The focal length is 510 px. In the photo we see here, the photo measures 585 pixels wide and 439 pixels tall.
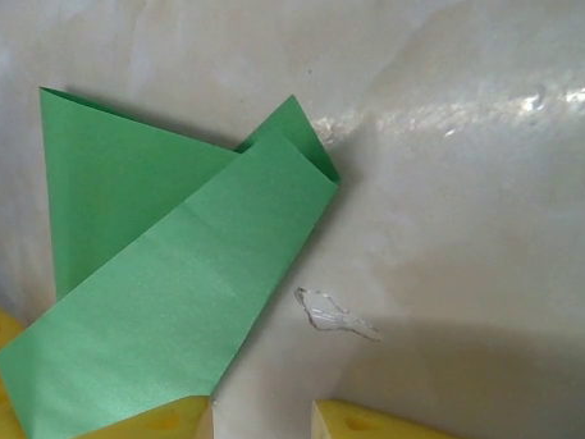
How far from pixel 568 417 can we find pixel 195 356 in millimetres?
66

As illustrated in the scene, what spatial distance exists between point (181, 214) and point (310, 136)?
1.16 inches

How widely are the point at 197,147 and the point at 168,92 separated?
0.047ft

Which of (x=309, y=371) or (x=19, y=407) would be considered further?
(x=19, y=407)

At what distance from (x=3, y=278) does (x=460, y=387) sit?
17.1 centimetres

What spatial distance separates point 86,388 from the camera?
0.393 feet

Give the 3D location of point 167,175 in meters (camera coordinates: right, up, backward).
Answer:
(-0.025, 0.009, -0.098)

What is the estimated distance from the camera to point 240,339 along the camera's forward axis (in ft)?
0.315

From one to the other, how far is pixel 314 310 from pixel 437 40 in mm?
46

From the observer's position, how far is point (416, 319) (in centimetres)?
7.4

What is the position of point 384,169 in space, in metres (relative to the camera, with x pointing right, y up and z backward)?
(0.013, 0.007, -0.072)

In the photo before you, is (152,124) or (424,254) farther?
(152,124)

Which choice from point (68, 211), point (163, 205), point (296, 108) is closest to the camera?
point (296, 108)

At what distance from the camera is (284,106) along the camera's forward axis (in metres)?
0.080

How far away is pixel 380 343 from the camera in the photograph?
0.080 metres

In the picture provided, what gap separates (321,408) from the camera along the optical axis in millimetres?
85

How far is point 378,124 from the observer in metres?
0.071

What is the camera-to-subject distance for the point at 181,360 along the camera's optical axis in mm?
104

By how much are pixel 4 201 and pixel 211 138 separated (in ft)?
0.354

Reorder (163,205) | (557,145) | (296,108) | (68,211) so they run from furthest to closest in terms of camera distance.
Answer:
(68,211) → (163,205) → (296,108) → (557,145)

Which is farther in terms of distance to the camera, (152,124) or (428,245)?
(152,124)

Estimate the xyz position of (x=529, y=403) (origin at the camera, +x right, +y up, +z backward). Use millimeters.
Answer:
(31, -24, -67)

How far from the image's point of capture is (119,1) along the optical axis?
10.0 centimetres
